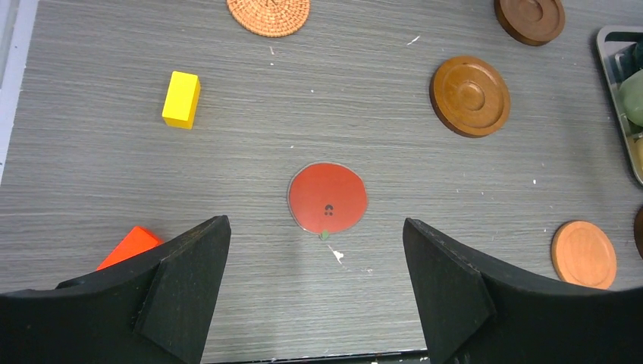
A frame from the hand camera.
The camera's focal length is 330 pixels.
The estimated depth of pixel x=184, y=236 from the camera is 114 millimetres.
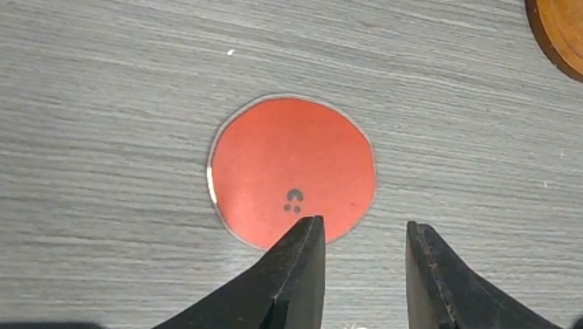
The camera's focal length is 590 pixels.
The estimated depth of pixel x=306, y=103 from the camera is 308 millimetres.
